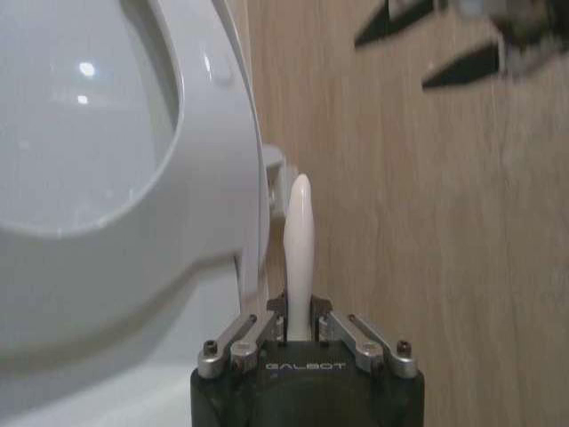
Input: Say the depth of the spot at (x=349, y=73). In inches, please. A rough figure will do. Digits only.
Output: 23
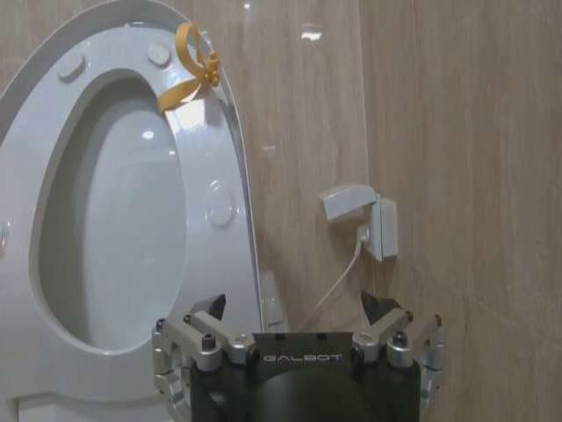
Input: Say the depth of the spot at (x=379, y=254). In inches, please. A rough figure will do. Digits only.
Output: 23
